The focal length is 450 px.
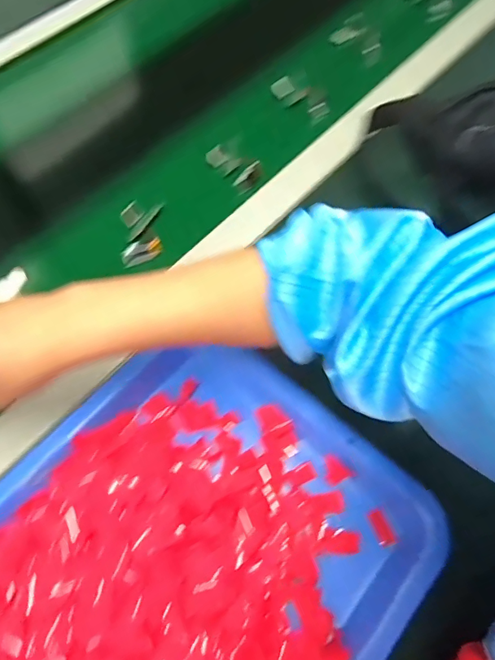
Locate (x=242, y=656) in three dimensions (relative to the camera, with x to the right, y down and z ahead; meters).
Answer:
(-0.003, 0.210, 0.278)

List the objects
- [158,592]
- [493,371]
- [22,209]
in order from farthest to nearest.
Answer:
[22,209] → [158,592] → [493,371]

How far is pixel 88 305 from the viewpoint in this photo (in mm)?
272

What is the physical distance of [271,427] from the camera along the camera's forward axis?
1.160 feet

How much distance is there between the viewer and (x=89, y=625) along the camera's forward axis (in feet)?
0.921

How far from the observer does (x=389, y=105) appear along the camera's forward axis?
0.475 m

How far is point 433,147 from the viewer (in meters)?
0.461

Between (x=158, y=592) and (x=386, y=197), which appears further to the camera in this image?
(x=386, y=197)

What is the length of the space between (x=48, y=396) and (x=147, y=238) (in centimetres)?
17.8

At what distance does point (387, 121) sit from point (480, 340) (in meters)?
0.366

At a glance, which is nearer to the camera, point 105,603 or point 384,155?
point 105,603

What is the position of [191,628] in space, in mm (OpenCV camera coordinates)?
(-36, 193, 278)

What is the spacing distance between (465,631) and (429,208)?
37.3cm

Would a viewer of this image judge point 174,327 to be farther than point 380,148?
No

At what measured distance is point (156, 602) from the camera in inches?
10.97

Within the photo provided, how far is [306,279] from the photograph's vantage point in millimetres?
245

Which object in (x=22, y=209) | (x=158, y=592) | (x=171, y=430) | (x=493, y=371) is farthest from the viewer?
(x=22, y=209)

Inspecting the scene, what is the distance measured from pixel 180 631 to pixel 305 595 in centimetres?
8.7

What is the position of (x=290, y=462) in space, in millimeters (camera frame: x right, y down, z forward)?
(33, 103, 344)

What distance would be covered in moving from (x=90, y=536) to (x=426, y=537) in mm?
231

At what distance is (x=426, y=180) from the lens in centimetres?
46.9

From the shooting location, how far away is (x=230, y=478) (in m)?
0.334

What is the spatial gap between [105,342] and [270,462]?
15.8 cm
